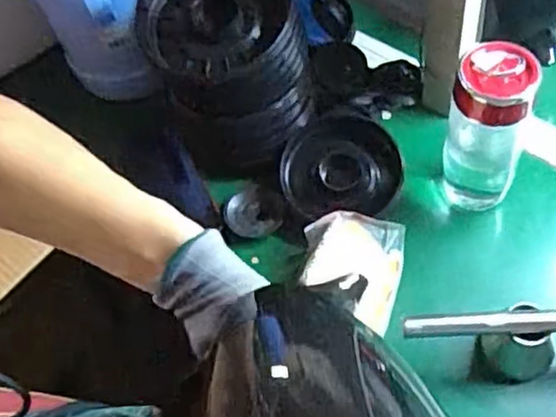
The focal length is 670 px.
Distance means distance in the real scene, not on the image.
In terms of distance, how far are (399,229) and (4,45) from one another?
1.602 ft

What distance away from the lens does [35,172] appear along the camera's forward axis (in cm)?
41.2

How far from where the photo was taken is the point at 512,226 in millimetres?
659

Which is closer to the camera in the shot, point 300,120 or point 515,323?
point 515,323

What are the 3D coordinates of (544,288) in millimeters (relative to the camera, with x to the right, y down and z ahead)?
(255, 77, 633)

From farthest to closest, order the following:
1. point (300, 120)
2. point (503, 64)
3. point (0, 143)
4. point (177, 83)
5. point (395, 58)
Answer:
point (395, 58) > point (300, 120) > point (177, 83) > point (503, 64) > point (0, 143)

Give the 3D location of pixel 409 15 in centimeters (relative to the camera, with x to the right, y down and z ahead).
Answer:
(14.9, -22.0, 75.5)

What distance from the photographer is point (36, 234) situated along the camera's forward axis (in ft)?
1.433

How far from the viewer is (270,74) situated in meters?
0.607

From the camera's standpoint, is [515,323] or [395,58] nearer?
[515,323]

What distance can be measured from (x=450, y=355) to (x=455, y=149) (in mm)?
185

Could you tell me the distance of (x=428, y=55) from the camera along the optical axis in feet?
2.412

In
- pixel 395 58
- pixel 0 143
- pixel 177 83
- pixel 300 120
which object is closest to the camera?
pixel 0 143

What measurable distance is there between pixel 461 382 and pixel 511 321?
7.3cm

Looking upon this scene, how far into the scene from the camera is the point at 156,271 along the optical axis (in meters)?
0.426

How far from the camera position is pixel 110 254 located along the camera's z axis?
1.405ft

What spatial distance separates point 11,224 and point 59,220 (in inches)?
1.35

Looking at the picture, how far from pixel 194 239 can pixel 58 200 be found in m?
0.085

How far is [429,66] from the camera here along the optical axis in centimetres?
73.3

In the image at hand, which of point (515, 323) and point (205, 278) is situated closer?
point (205, 278)

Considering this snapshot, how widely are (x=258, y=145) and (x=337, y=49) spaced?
0.153 metres

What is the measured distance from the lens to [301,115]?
688 millimetres

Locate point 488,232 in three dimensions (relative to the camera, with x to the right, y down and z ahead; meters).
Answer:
(0.211, 0.024, 0.662)
